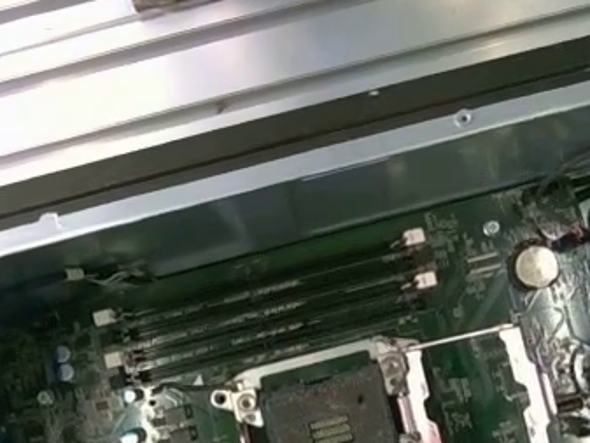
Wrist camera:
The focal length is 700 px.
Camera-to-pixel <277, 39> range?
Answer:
about 38.1 centimetres
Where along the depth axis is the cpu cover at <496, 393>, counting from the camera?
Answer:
about 32.0 centimetres
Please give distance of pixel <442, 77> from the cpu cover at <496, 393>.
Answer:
about 18.2 centimetres
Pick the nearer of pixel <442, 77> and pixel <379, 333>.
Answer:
pixel <442, 77>
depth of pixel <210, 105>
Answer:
about 37.4 centimetres
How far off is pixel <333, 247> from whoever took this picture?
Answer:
about 33.3 centimetres
